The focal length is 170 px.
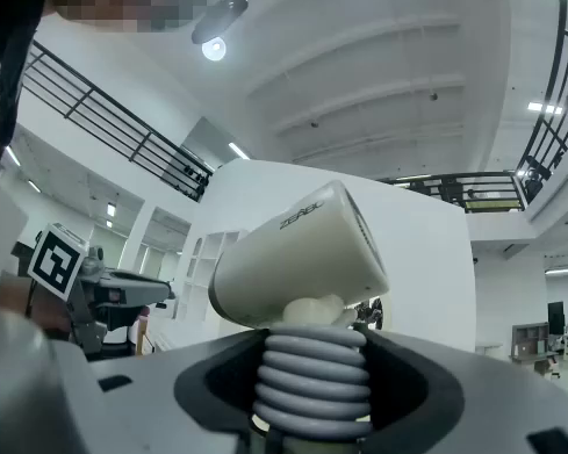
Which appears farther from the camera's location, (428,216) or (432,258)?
(428,216)

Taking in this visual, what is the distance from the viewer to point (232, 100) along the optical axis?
14.034 ft

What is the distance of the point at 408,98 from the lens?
3.140 meters

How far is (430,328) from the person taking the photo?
69.2cm

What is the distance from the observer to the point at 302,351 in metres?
0.071

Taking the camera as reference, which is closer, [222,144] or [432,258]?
[432,258]

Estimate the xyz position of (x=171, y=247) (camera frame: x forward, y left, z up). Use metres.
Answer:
(5.178, 3.576, -0.588)

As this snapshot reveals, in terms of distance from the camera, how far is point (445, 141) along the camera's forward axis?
3.465 m

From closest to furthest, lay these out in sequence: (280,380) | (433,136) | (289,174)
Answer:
1. (280,380)
2. (289,174)
3. (433,136)

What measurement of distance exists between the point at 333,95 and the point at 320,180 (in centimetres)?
372.6

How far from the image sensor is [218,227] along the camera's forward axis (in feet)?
8.621

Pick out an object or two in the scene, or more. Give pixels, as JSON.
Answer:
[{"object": "grey cord", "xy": [310, 374]}]

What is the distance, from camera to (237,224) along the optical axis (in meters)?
2.339

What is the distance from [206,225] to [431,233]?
9.995ft

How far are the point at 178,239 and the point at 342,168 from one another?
5.657 meters

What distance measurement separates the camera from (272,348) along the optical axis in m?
0.080

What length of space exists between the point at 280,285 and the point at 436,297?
117.1 centimetres

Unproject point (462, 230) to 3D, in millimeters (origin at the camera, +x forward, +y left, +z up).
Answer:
(798, -1171, 8)
